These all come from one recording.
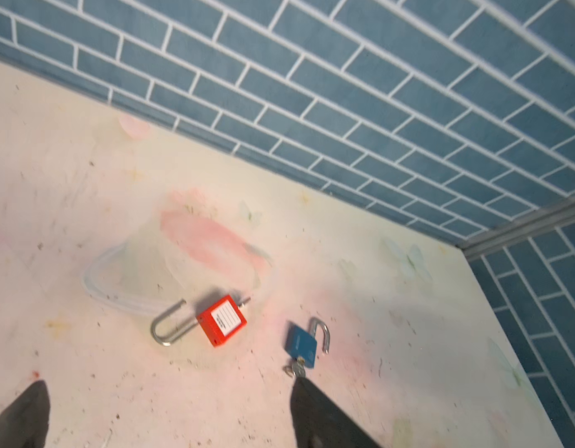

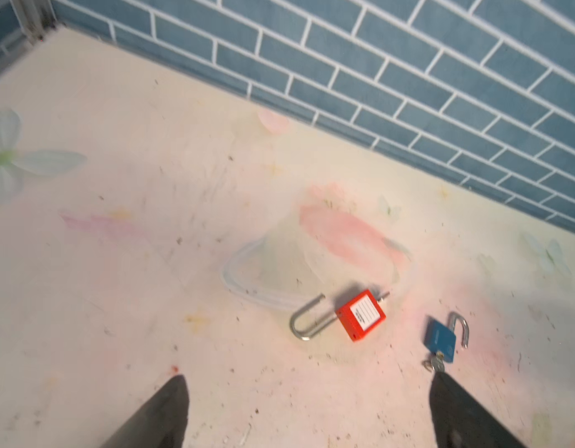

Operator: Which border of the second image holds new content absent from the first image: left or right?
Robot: Left
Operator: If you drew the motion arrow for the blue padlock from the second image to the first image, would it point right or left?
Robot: Left
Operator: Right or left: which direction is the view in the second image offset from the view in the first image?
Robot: Left
